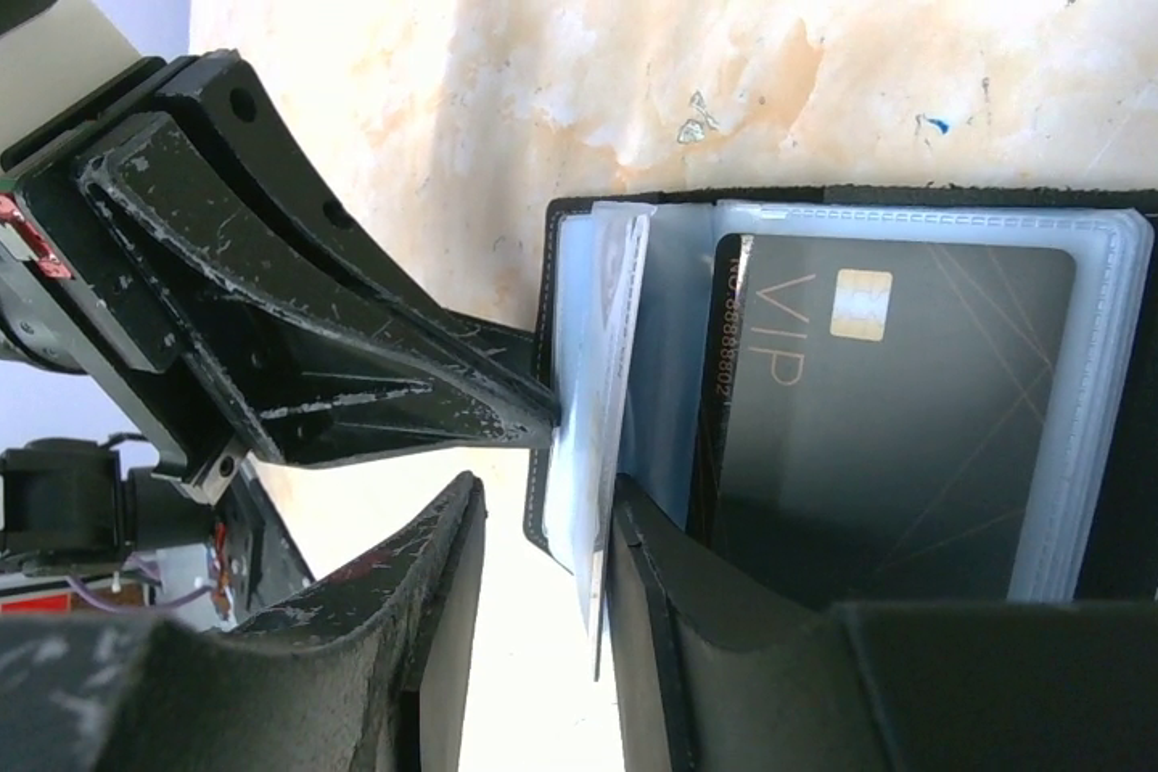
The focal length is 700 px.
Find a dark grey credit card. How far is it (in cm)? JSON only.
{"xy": [882, 353], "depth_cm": 11.9}
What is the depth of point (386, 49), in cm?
29.9
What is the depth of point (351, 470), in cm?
34.7
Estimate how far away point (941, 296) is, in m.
0.112
